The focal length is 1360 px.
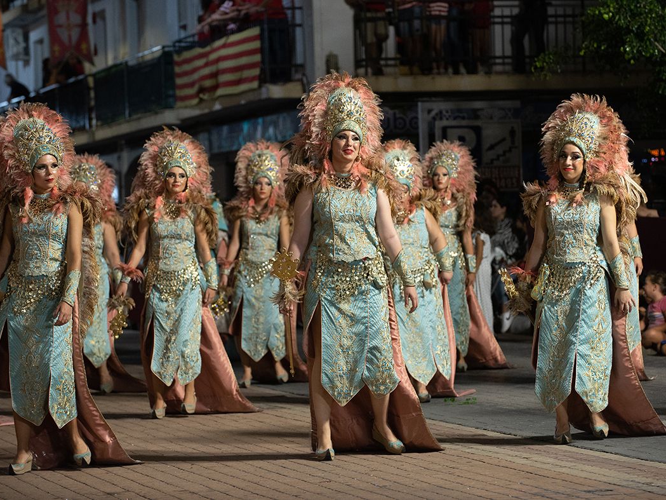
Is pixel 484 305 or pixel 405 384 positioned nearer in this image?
pixel 405 384

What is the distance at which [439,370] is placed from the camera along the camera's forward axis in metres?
11.8

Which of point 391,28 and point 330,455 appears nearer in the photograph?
point 330,455

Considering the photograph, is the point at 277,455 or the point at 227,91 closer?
the point at 277,455

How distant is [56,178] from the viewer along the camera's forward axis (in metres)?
8.69

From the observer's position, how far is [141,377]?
1493 cm

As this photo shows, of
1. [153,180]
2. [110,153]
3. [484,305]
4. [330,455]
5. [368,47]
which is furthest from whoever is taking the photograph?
[110,153]

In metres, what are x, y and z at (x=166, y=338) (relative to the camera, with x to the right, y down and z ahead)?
(-1.38, 0.74, 11.27)

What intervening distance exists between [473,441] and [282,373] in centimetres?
485

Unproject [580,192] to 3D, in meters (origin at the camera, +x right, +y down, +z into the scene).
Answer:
(1.66, -0.38, 9.13)

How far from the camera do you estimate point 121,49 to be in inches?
1349

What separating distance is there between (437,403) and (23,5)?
3118cm

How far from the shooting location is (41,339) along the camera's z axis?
8451 millimetres

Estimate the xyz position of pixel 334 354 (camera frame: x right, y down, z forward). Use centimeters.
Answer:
(1, 66, 861)

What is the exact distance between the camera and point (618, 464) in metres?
8.13

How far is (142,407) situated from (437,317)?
107 inches

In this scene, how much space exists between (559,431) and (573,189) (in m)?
1.62

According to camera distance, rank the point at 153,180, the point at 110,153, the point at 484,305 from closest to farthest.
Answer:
the point at 153,180 → the point at 484,305 → the point at 110,153

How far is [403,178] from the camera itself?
1189 centimetres

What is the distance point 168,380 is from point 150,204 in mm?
1488

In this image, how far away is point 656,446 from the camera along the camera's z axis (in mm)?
8747

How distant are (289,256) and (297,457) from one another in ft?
4.24

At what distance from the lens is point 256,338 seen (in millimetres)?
13860
